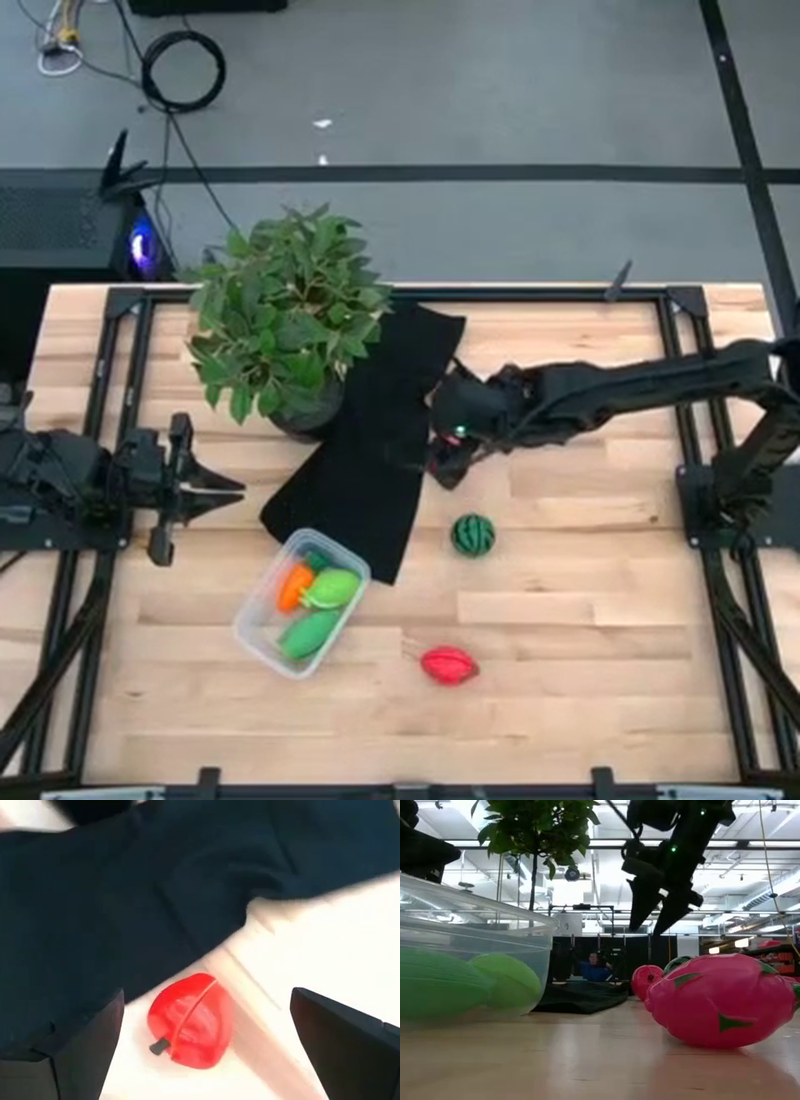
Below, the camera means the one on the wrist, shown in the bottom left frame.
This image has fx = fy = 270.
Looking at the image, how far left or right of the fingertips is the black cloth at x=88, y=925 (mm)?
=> left 92 mm
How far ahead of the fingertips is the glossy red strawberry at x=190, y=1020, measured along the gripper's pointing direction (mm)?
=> 44 mm
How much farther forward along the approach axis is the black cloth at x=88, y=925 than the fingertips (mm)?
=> 120 mm
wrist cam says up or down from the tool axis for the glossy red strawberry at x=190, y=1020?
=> down
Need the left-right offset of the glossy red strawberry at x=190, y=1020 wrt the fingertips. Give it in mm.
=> left 8 mm
